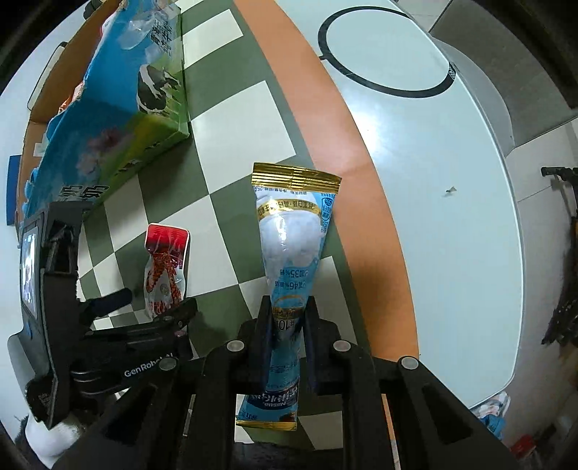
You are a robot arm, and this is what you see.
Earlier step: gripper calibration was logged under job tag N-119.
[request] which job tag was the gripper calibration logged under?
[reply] The gripper calibration was logged under job tag N-119.
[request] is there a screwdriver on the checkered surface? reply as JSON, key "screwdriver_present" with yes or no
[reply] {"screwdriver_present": "no"}
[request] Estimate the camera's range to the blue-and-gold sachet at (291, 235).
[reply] 0.098 metres
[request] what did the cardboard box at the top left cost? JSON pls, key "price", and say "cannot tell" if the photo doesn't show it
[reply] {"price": "cannot tell"}
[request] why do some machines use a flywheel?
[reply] A flywheel stores rotational energy, which helps smooth out changes in speed.
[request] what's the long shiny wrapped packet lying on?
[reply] It's lying on the green and white checkered surface.
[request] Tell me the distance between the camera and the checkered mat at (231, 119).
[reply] 0.179 metres
